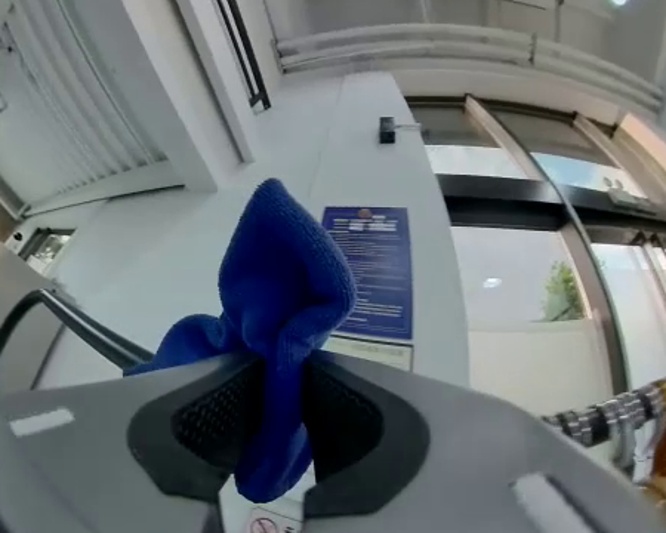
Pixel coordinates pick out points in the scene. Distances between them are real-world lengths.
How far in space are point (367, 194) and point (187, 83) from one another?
3.100ft

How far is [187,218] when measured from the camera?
3.049ft

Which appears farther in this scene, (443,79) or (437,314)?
(443,79)

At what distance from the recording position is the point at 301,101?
1.646m

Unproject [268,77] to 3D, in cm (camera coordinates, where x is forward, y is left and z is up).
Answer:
(184.3, 61.2, 202.6)

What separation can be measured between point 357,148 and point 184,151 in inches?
33.74

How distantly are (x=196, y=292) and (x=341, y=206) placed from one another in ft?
1.989

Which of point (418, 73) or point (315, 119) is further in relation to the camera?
point (418, 73)

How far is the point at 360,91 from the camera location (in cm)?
162.9

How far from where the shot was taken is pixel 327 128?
1.232 meters

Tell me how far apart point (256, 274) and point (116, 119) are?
183.8 cm

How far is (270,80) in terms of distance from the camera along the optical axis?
1.878 m

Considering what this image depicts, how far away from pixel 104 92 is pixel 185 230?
3.764 feet

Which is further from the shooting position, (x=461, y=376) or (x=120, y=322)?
(x=120, y=322)

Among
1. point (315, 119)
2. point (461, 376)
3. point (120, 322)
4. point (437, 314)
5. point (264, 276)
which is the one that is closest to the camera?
point (264, 276)

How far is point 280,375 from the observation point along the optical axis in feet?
0.293

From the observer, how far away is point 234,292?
0.287 ft

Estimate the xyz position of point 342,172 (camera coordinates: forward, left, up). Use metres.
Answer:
(0.928, -0.051, 0.406)

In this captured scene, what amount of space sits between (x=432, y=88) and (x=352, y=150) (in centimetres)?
210.9

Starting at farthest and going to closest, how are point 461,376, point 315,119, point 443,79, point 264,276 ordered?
point 443,79
point 315,119
point 461,376
point 264,276

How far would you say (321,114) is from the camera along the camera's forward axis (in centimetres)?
138.0

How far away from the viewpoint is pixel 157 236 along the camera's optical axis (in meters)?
0.890

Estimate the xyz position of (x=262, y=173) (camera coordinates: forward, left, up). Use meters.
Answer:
(1.039, 0.350, 0.474)
